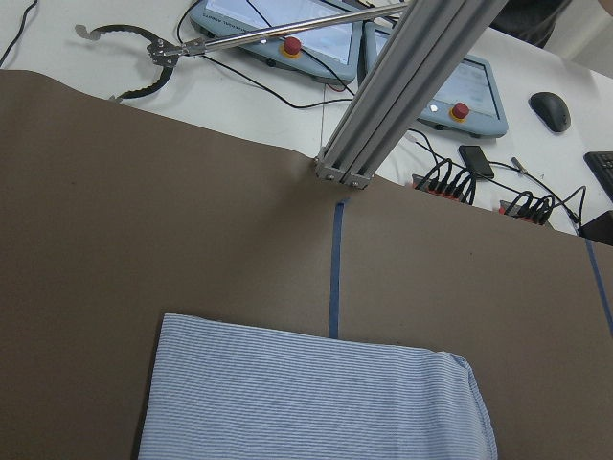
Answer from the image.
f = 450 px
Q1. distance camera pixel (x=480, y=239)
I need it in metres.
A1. 0.586

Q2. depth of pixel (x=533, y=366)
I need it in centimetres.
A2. 51.2

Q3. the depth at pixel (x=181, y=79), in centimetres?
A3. 69.2

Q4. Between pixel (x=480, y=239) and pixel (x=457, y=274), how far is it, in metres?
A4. 0.076

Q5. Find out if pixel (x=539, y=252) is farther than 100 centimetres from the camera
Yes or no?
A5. no

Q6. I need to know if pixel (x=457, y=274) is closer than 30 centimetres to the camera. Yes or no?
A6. no

